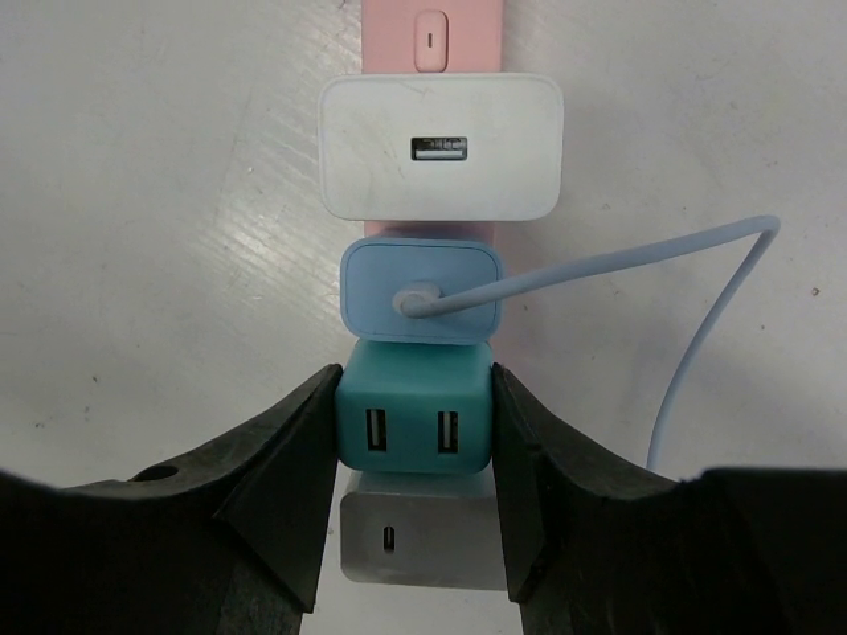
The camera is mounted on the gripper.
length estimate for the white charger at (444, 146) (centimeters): 5.3
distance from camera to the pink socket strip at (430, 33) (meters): 0.158
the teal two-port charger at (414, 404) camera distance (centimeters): 12.6
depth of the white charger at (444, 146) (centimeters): 11.3
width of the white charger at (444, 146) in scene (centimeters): 3.1
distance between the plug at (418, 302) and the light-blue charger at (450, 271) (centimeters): 1.1
